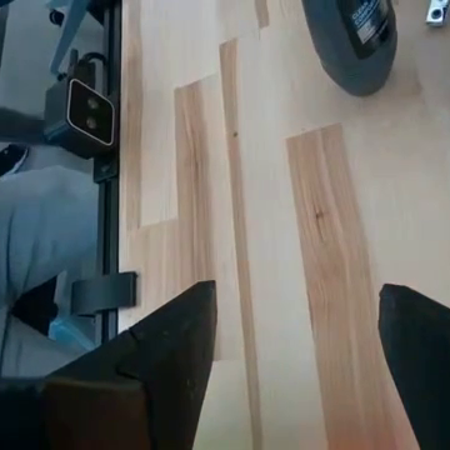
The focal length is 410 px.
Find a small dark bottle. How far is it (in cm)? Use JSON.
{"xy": [351, 24], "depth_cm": 20.1}
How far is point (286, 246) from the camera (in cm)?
25.4
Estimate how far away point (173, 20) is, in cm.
35.0
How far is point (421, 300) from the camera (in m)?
0.092
